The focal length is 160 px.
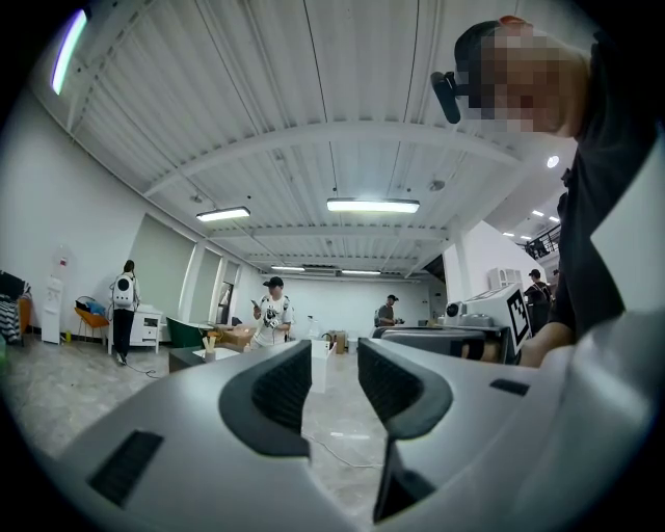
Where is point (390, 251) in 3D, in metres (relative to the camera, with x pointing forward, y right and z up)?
(3.741, 1.415, 0.342)

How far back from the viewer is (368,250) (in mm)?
3987

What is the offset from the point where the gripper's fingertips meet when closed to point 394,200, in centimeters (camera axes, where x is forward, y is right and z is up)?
(161.4, 72.5, 84.1)

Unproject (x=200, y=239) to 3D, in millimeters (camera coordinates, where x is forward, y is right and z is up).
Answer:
(3294, -3416, 676)

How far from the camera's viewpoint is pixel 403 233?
2764 millimetres

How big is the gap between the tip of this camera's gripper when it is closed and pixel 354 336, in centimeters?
540.0

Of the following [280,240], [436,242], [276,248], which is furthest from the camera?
[276,248]

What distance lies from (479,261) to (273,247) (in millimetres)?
4651

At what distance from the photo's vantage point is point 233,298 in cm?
442.8

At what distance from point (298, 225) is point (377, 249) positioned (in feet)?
6.65

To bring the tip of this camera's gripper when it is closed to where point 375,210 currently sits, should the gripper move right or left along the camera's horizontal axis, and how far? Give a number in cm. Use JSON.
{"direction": "right", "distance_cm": 53.0}

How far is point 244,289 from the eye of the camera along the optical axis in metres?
4.75

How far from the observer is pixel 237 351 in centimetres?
132.5

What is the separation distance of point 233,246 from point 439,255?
5.57 m

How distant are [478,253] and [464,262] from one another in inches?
14.19

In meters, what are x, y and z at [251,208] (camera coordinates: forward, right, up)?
(2.534, -1.450, 1.031)

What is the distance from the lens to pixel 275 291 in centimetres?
173.1

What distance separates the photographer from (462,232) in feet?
7.18

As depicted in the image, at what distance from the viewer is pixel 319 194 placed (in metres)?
2.18

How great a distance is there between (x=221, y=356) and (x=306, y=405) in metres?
1.26

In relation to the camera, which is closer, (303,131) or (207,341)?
(207,341)

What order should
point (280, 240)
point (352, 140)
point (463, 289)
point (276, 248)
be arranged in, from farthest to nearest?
1. point (276, 248)
2. point (280, 240)
3. point (463, 289)
4. point (352, 140)

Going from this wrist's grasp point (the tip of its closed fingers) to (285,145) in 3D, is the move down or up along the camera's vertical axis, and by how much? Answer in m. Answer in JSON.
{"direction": "up", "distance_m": 1.201}

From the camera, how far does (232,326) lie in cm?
366.1

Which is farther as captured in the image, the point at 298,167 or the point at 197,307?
the point at 197,307

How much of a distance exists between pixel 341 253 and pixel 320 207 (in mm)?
1947

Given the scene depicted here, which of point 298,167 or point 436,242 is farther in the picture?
point 436,242
